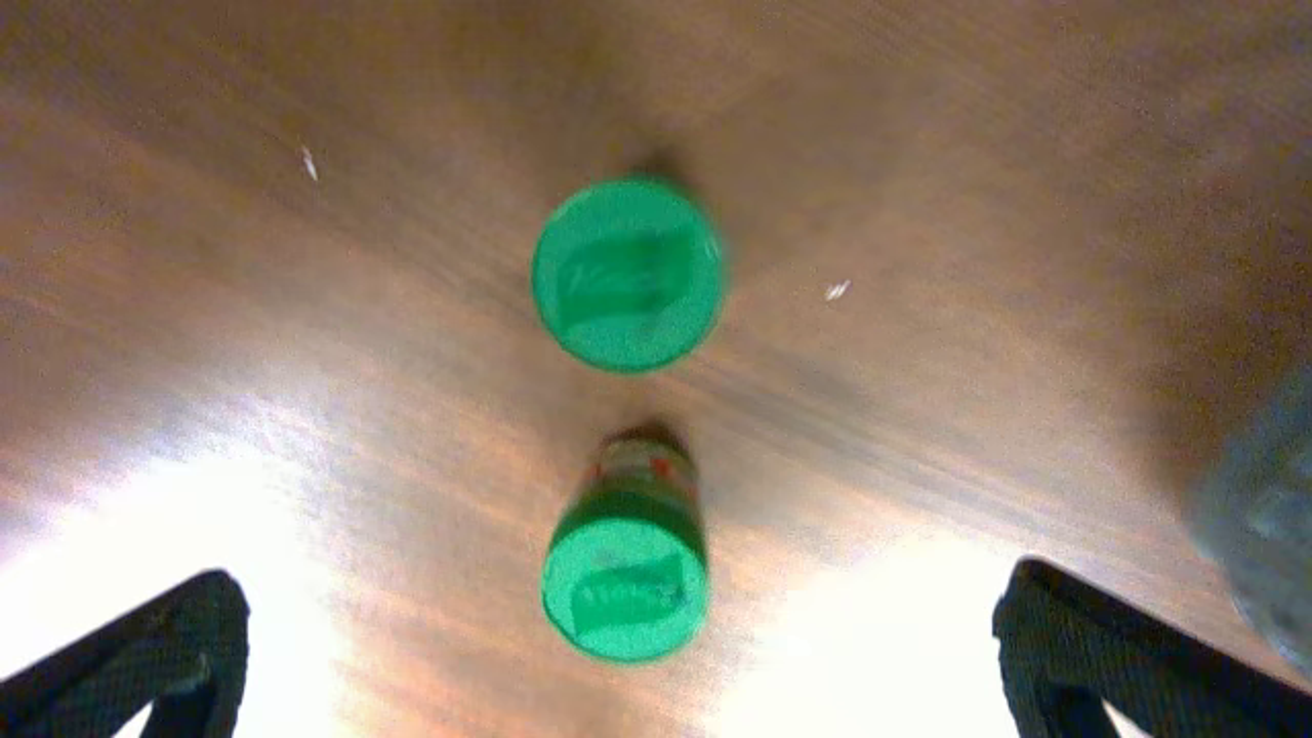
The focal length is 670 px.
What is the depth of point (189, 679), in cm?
8.3
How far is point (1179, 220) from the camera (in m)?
0.285
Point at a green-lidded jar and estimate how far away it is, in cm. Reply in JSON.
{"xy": [626, 587], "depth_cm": 25.4}
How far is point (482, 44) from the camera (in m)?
0.280
